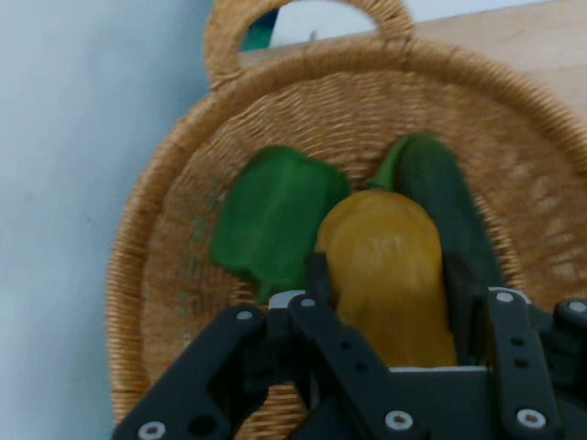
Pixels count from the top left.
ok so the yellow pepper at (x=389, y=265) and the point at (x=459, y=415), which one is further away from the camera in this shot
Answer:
The yellow pepper at (x=389, y=265)
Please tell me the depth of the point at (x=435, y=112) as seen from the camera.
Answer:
12.0 in
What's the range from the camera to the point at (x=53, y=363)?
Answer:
15.5 in
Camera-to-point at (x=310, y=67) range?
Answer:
11.9 in
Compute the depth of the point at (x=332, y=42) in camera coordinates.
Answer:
11.6 in
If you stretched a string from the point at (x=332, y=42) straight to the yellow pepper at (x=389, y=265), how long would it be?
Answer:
6.4 in
